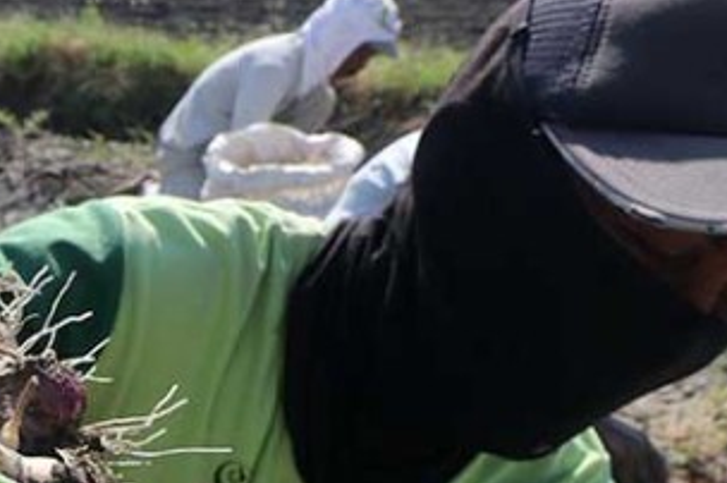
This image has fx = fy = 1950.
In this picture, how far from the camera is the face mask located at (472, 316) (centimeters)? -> 128 centimeters.
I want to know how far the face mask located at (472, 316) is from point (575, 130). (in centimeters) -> 15 centimeters.
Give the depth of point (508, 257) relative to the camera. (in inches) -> 49 inches.
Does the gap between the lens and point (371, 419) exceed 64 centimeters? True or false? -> True.
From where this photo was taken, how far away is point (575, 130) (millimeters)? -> 1178 millimeters.
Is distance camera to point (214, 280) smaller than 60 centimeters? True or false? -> False.
